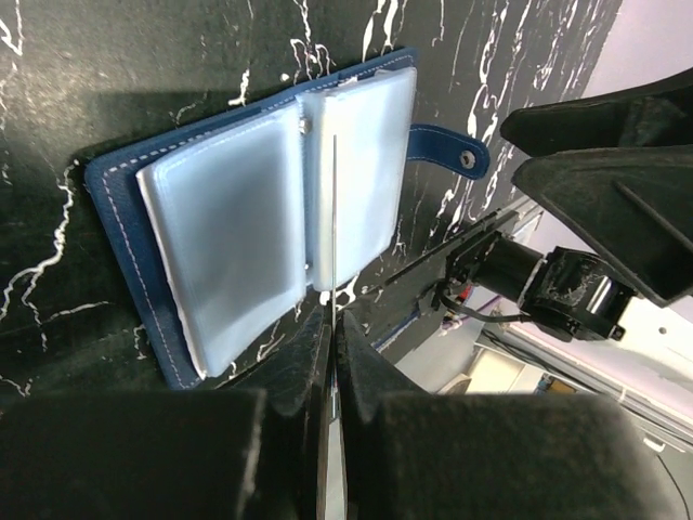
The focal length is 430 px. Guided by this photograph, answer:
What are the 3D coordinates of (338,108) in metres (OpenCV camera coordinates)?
(0.000, -0.058, 0.159)

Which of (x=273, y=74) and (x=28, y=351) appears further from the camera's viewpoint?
(x=273, y=74)

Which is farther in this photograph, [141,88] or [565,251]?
[565,251]

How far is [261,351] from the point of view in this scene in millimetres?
218

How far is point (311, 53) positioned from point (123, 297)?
107 millimetres

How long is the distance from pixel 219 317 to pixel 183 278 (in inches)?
1.09

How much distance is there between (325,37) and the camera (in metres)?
0.156

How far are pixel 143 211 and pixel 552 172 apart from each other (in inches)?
5.74

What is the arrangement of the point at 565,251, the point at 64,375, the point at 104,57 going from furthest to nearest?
the point at 565,251, the point at 64,375, the point at 104,57

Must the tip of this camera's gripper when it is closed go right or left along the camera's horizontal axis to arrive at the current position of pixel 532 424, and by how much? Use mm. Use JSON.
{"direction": "right", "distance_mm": 17}

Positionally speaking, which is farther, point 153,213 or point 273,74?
point 273,74

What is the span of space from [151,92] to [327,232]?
9.5 cm

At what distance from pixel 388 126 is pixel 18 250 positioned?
0.474ft

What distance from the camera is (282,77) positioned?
0.487 ft

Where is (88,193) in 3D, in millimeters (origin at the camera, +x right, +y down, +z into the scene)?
(-67, -19, 113)

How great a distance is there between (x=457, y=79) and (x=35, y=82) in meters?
0.228

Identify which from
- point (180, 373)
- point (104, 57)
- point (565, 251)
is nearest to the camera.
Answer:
point (104, 57)

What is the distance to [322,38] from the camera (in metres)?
0.155

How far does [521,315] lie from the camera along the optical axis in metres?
0.436

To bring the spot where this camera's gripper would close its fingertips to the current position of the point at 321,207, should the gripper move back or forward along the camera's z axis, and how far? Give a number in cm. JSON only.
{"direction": "forward", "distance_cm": 3.2}

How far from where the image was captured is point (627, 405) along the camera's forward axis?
690 mm

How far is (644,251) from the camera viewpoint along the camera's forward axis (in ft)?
0.565

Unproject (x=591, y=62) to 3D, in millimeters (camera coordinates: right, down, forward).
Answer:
(322, -255, 534)

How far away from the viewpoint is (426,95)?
0.236m

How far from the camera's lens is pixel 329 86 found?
0.536ft

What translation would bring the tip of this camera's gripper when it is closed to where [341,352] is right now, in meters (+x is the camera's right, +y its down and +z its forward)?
(0.002, 0.003, -0.046)

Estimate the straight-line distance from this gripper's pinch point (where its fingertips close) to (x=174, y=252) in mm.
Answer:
57
